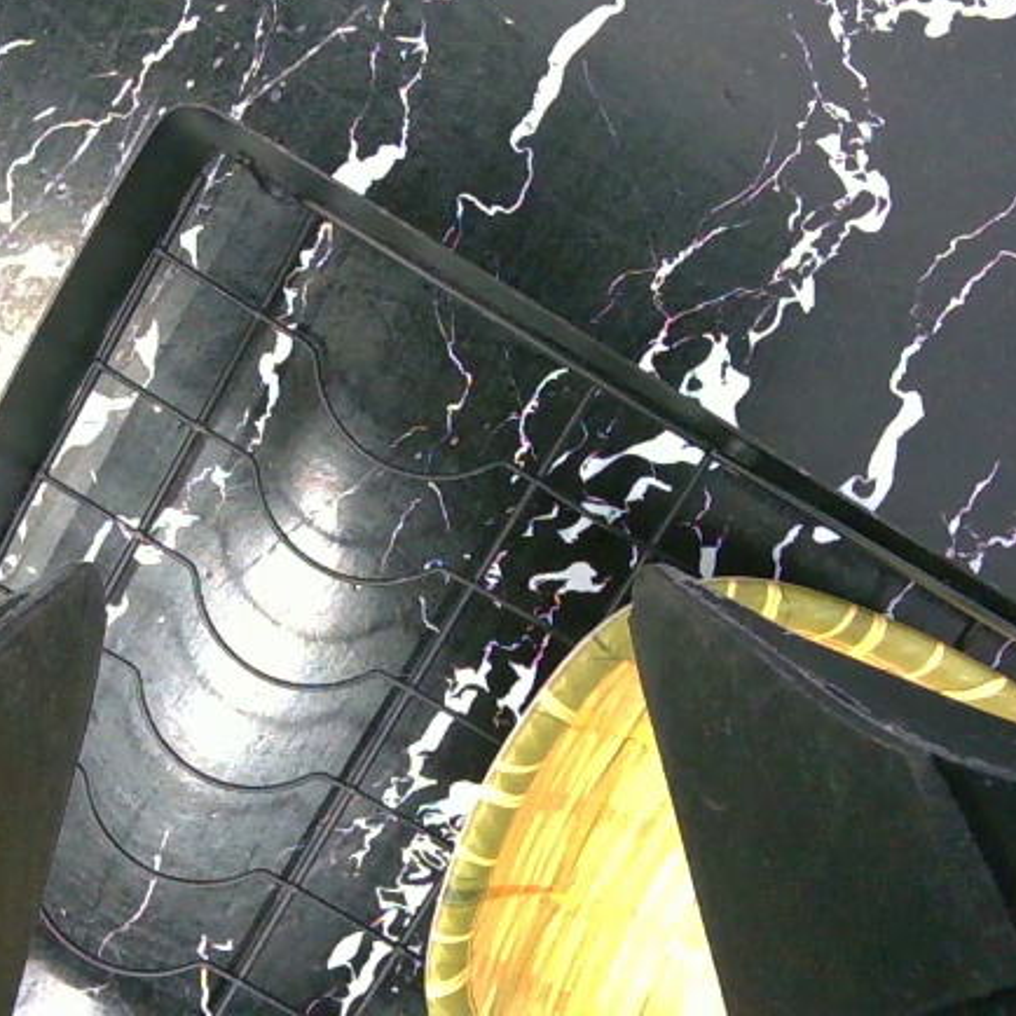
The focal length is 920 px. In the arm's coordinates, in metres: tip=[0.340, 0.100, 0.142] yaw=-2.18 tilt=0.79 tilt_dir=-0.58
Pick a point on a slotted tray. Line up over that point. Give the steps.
Slotted tray: at (357, 488)
Going straight down, the gripper lands at: (382, 493)
Gap right in the picture ≈ -0.008 m
Gap up in the picture ≈ 0.002 m
Picture right, in the arm's axes = (cos(yaw), sin(yaw)) = (cos(-2.18), sin(-2.18)) = (-0.572, -0.820)
Picture up, in the arm's axes = (-sin(yaw), cos(yaw)) = (0.820, -0.572)
Move = gap right × picture right + gap up × picture up = -0.008 × (-0.572, -0.820) + 0.002 × (0.820, -0.572) = (0.006, 0.005) m
New position = tip + move = (0.340, 0.100) + (0.006, 0.005) = (0.346, 0.105) m
Length of the move = √(0.006² + 0.005²) = 0.008 m
Lined up before the move (within 0.02 m)? 0.008 < 0.02, so yes
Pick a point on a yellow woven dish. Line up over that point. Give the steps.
Yellow woven dish: at (565, 916)
Going straight down, the gripper lands at: (382, 493)
Gap right in the picture ≈ 0.052 m
Gap up in the picture ≈ -0.116 m
Picture right, in the arm's axes = (cos(yaw), sin(yaw)) = (cos(-2.18), sin(-2.18)) = (-0.572, -0.820)
Picture up, in the arm's axes = (-sin(yaw), cos(yaw)) = (0.820, -0.572)
Move = gap right × picture right + gap up × picture up = 0.052 × (-0.572, -0.820) + (-0.116) × (0.820, -0.572) = (-0.125, 0.024) m
New position = tip + move = (0.340, 0.100) + (-0.125, 0.024) = (0.215, 0.124) m
Length of the move = √((-0.125)² + 0.024²) = 0.127 m
Lined up before the move (within 0.02 m)? 0.127 ≥ 0.02, so no
